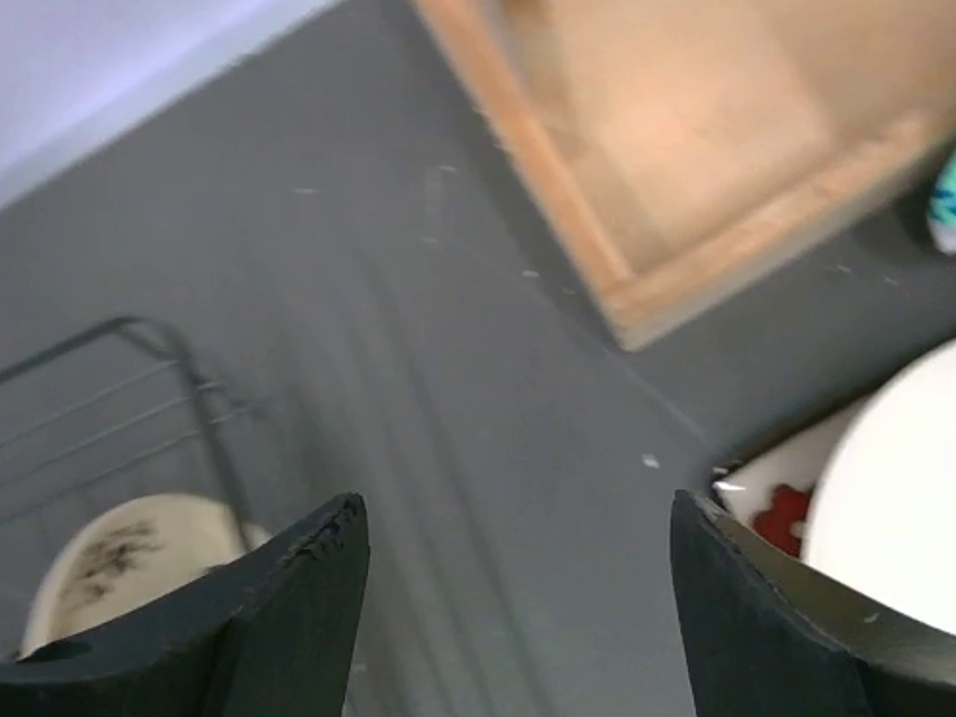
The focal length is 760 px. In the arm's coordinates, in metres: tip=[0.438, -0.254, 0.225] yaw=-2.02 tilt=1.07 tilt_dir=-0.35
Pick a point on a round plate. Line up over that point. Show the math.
Round plate: pixel (151, 546)
Where the gripper would land: (603, 536)
Gap right in the image ≈ -0.169 m
Gap up in the image ≈ -0.005 m
Image right, in the arm's axes = (cos(yaw), sin(yaw)) = (cos(-2.02), sin(-2.02)) = (-0.434, -0.901)
Image up, in the arm's axes = (-sin(yaw), cos(yaw)) = (0.901, -0.434)
Move = gap right * image right + gap up * image up = -0.169 * (-0.434, -0.901) + (-0.005) * (0.901, -0.434) = (0.069, 0.154) m
New position = tip + move = (0.438, -0.254) + (0.069, 0.154) = (0.507, -0.100) m
Length of the move = sqrt(0.069^2 + 0.154^2) = 0.169 m
Already lined up (within 0.02 m)? 0.169 >= 0.02, so no
